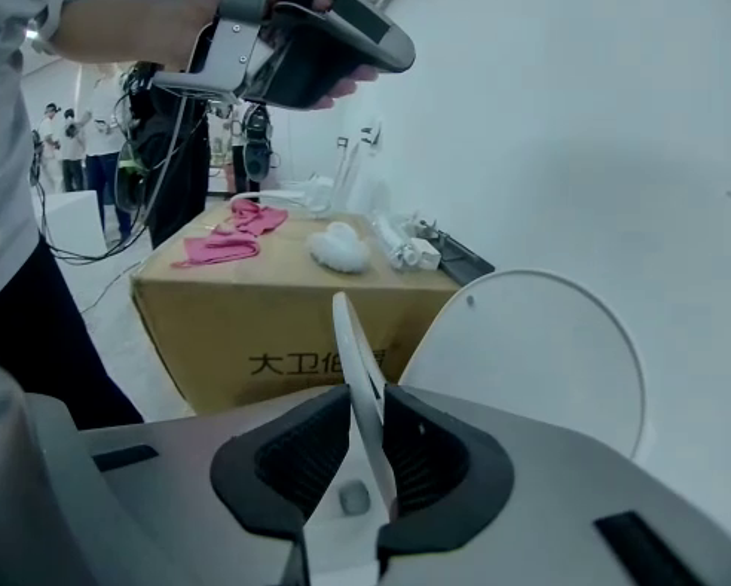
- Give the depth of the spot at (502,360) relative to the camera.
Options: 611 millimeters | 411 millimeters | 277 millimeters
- 277 millimeters
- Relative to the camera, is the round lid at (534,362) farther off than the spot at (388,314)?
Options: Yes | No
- No
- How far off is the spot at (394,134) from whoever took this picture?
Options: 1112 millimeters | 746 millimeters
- 1112 millimeters
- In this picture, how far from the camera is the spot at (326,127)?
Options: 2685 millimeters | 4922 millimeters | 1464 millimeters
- 2685 millimeters
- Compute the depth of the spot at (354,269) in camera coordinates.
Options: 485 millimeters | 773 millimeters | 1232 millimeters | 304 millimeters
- 485 millimeters
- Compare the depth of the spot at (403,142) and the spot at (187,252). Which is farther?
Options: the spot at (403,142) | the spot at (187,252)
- the spot at (403,142)
